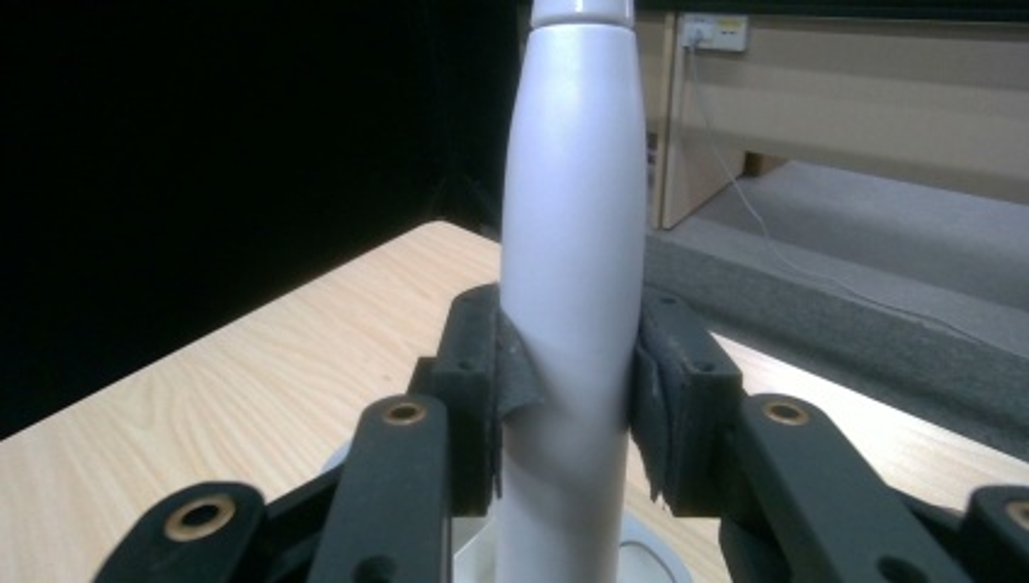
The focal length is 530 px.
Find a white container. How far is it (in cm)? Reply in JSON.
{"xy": [576, 151], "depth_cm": 8.2}
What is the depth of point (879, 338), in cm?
118.0
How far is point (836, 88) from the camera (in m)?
1.169
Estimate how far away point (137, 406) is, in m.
0.418
